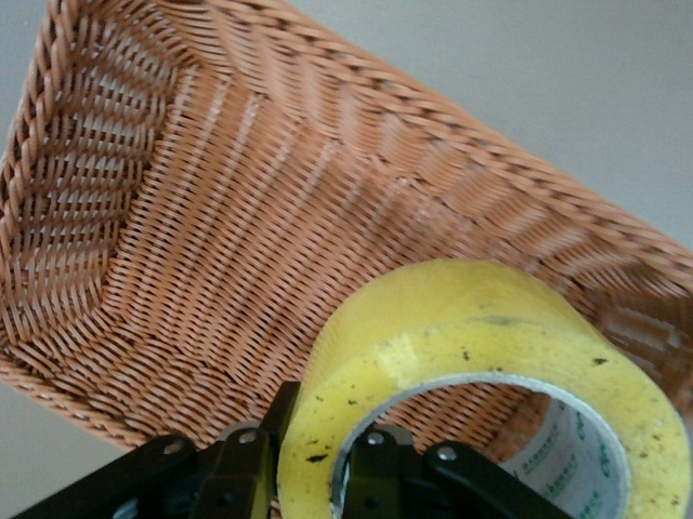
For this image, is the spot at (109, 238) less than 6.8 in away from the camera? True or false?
False
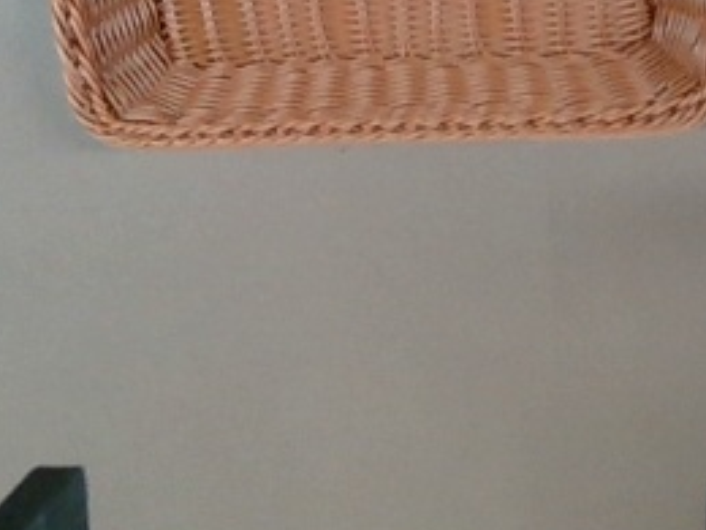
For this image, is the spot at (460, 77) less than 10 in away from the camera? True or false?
False
